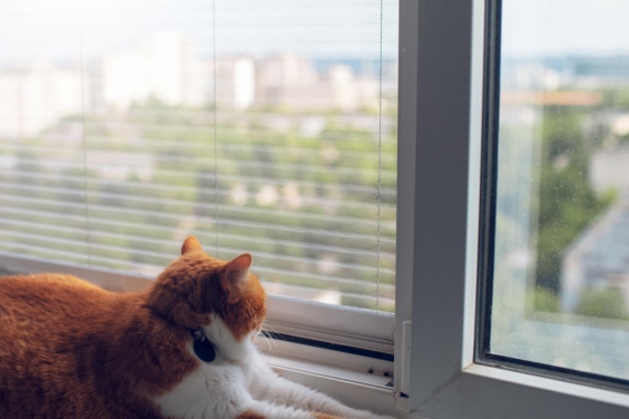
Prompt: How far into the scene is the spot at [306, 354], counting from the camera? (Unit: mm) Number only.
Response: 954

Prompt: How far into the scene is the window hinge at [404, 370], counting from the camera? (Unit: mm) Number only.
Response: 835

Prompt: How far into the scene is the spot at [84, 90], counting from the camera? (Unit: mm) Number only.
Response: 1060

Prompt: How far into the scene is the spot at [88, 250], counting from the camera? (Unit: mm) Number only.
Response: 1097

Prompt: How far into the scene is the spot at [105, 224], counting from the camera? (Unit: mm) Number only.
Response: 1080

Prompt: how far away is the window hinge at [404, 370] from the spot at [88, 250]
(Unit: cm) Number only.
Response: 44.2

